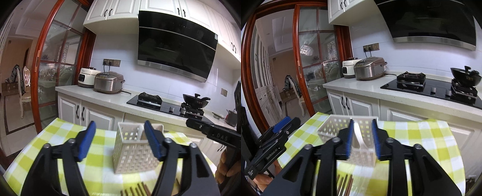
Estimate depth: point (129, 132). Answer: 26 cm.
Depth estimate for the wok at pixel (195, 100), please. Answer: It's roughly 60 cm from the lens.
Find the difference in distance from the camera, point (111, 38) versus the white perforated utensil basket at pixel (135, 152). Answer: by 94 cm
